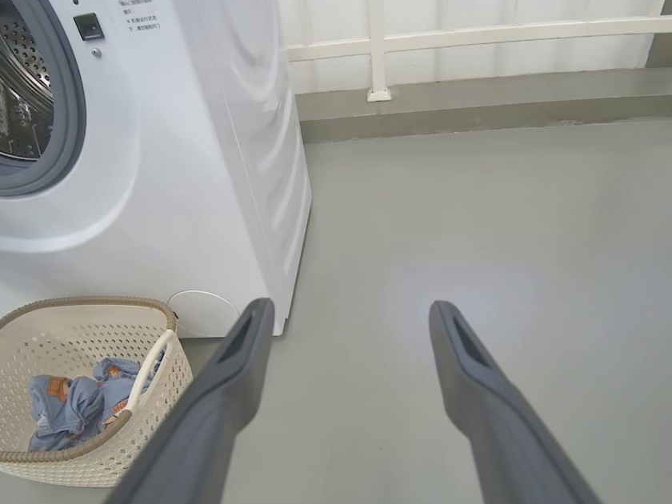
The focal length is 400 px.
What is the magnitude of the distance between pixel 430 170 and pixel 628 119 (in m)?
0.593

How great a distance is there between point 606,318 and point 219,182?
578 millimetres

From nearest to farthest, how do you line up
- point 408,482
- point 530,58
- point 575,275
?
point 408,482
point 575,275
point 530,58

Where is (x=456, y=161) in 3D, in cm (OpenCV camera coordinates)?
(30.6, -23.2, 101.0)

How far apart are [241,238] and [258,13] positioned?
317 millimetres

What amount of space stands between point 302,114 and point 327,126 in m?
0.092

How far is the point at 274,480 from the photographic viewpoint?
0.467m

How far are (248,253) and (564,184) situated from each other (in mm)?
731

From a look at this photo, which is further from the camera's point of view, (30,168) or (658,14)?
(658,14)

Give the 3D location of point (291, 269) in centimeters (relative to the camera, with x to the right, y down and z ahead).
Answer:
(-7.6, 2.9, 68.6)

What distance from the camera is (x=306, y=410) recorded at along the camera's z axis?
53.3 cm

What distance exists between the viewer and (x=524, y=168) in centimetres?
94.4

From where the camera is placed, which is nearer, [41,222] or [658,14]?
[41,222]

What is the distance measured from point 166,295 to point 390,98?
3.039 feet

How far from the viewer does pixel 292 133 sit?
72.1 centimetres

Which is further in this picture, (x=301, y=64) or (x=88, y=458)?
(x=301, y=64)

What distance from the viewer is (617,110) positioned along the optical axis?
105.4cm

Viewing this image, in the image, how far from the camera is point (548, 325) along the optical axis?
59.0cm

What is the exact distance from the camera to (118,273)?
53.5 centimetres

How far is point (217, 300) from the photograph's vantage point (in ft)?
1.838

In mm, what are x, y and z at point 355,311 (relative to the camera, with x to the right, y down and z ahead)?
(32, 97, 656)

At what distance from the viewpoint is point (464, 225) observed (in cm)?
80.0

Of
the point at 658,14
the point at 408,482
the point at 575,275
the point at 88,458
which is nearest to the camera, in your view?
the point at 88,458
